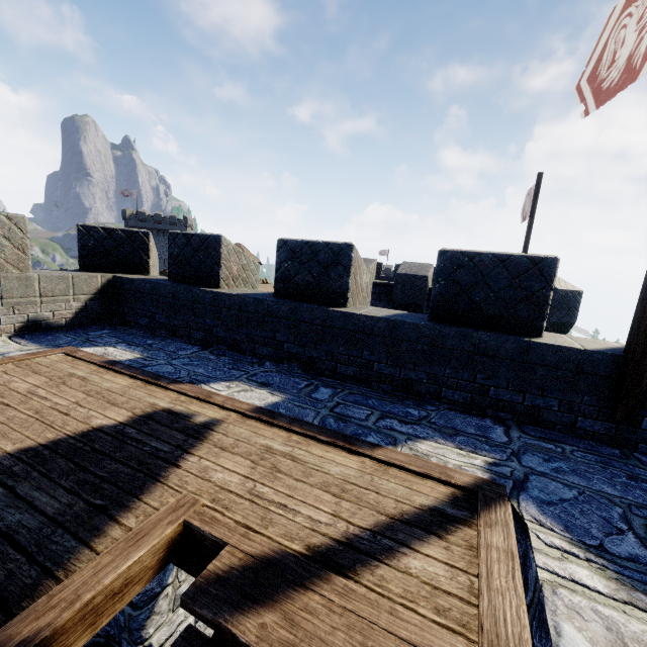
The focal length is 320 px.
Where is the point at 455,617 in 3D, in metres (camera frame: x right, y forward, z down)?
(0.67, 1.64, 1.49)

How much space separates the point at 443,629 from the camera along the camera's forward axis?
5.19ft

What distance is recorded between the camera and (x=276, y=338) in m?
5.25

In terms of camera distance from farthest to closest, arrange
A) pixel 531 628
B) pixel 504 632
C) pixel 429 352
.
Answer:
pixel 429 352, pixel 531 628, pixel 504 632

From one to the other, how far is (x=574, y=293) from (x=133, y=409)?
13893 mm

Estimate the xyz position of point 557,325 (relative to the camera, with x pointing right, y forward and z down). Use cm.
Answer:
(849, 1174, 6)

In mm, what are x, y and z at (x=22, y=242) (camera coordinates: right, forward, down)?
(-5190, 5582, -1404)

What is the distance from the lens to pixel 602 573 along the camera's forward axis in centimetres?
197

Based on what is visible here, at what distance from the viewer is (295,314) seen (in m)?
5.04

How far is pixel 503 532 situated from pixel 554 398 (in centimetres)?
221

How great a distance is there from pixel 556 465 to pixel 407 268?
453 inches

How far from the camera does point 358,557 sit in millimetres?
1928

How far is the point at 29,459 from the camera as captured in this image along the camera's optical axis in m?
2.51

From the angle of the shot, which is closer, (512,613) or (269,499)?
(512,613)

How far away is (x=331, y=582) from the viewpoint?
1.68 meters

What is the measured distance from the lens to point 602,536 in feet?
7.42

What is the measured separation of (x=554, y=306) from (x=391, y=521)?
12.2m

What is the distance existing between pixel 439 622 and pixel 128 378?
4.08 m

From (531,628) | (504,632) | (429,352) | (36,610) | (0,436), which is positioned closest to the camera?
(36,610)

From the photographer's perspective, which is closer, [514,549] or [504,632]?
[504,632]

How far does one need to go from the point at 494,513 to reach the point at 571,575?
0.49m

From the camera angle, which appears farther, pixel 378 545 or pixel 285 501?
pixel 285 501

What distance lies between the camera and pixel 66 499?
2.15 metres
